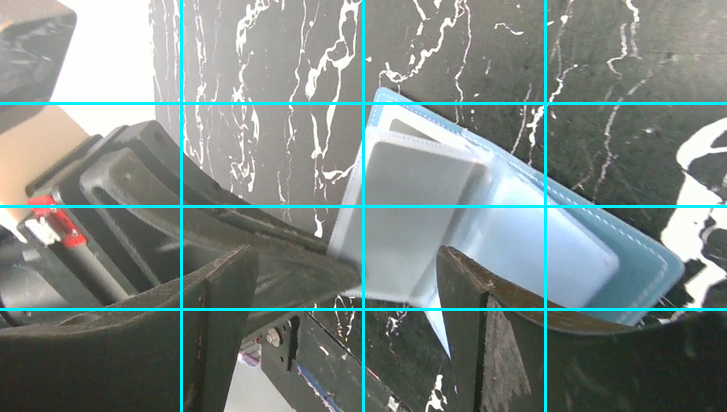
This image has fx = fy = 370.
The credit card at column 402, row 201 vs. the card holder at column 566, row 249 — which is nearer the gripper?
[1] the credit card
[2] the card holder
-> [1] the credit card
